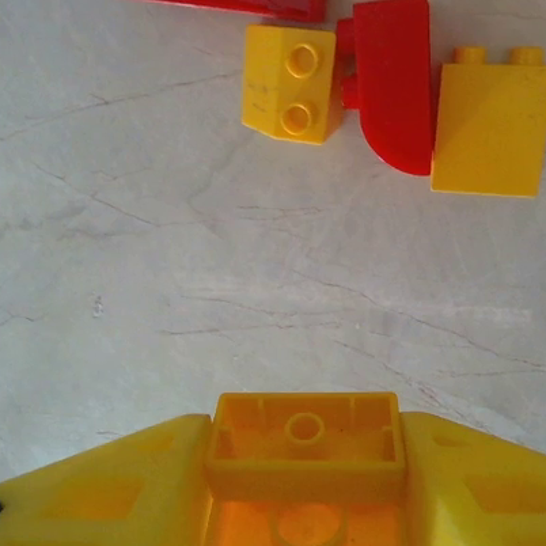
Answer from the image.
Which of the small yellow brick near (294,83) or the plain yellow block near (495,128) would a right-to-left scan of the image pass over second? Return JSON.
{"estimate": "the small yellow brick"}

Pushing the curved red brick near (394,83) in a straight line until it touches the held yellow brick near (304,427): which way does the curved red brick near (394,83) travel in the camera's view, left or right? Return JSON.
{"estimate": "left"}

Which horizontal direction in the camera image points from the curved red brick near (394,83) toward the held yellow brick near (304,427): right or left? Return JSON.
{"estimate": "left"}

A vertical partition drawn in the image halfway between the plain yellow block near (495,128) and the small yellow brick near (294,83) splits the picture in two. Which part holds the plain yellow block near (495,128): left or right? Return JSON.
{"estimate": "right"}

